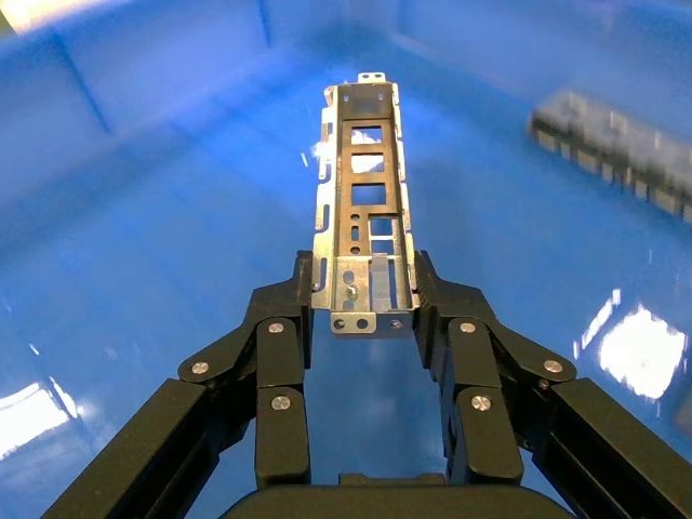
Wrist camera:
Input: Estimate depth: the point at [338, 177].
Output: It's 18.8cm away.
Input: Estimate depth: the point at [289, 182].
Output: It's 26.9cm away.
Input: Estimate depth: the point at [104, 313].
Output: It's 22.1cm away.
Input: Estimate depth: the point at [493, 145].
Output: It's 27.5cm away.
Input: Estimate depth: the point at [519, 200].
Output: It's 25.1cm away.
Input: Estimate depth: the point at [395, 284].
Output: It's 15.9cm away.
